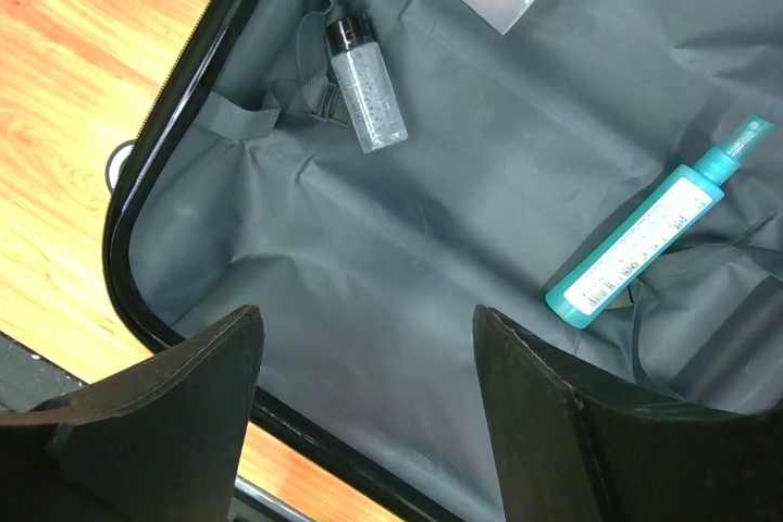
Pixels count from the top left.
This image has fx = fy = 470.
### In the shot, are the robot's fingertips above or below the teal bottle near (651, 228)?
below

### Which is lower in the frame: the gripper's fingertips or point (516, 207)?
the gripper's fingertips

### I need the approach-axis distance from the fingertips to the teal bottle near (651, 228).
0.136 m

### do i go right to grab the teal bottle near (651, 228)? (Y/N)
Y

